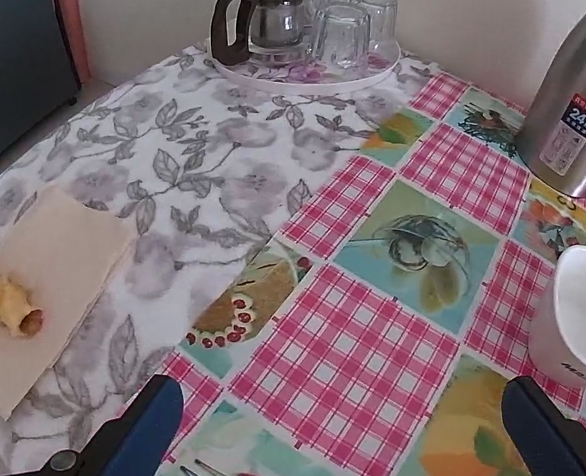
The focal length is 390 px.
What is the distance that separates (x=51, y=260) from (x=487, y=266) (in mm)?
386

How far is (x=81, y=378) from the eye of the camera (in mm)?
242

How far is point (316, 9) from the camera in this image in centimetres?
41.7

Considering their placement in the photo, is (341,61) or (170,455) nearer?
(170,455)

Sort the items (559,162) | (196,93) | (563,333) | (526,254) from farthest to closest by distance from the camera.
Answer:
1. (196,93)
2. (559,162)
3. (526,254)
4. (563,333)

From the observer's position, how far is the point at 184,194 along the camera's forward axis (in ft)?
1.13

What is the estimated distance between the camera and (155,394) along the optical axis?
0.313 ft

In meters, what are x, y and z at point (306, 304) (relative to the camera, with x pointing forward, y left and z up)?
(0.282, -0.010, -0.049)

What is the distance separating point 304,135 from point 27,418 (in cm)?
37.0

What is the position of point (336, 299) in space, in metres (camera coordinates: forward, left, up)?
(0.284, -0.032, -0.046)

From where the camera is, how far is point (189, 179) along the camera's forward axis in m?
0.36

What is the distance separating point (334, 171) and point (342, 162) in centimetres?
1.6

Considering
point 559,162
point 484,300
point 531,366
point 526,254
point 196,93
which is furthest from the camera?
point 196,93

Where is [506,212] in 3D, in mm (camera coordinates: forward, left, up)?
(337, -208, 28)

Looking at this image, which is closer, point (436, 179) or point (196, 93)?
point (436, 179)

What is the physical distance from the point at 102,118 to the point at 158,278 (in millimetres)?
261

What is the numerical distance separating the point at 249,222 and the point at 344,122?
0.17 meters

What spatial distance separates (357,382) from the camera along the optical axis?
24.6 cm

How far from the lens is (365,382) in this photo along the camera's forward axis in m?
0.25

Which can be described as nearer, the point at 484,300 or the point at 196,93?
the point at 484,300

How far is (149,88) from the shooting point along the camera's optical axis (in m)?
0.46

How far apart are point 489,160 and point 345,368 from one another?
29.2cm

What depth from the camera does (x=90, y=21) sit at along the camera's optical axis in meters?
1.04
